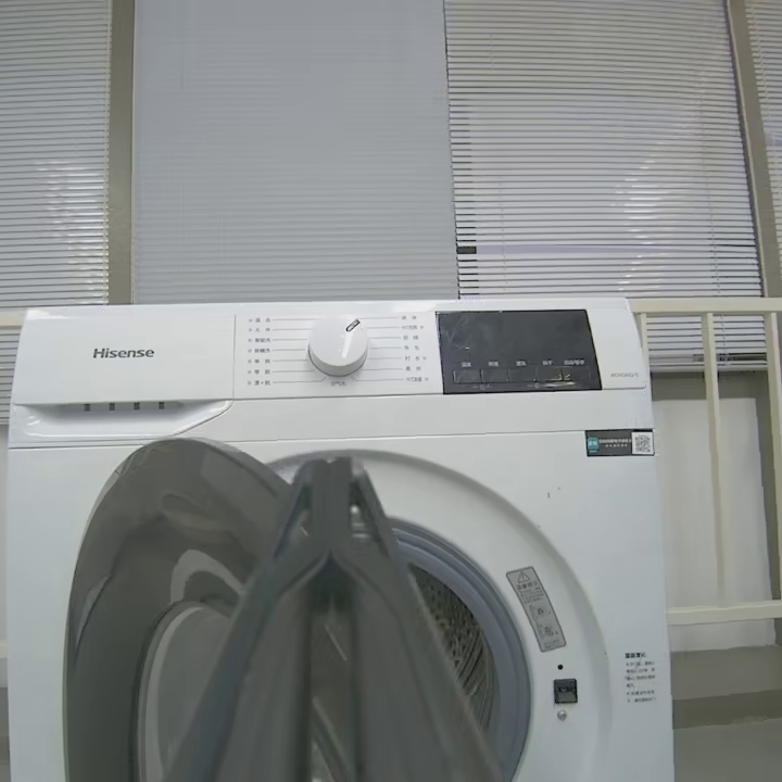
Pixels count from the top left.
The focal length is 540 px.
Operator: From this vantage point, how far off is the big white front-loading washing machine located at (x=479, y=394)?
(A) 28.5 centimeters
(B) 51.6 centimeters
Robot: (B) 51.6 centimeters
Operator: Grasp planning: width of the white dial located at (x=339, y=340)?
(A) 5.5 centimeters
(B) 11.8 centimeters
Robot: (A) 5.5 centimeters
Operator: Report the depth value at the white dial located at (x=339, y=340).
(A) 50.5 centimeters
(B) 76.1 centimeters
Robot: (A) 50.5 centimeters
